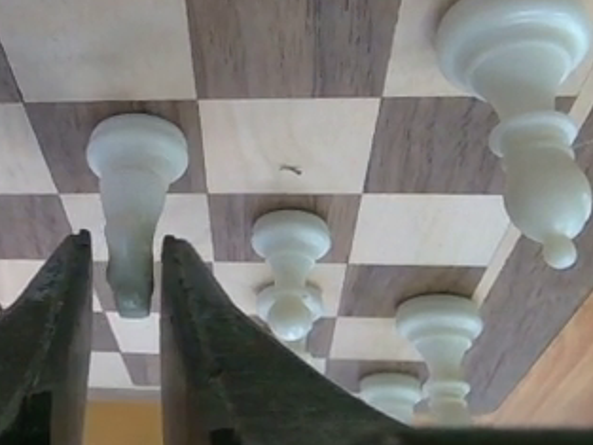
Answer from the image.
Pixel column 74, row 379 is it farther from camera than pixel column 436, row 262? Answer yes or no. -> No.
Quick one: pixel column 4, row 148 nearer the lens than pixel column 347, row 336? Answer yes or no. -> Yes.
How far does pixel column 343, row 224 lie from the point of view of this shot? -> ~174 millimetres.
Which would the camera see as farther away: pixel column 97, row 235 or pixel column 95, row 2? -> Pixel column 97, row 235.
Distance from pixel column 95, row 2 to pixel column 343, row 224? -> ~78 millimetres.
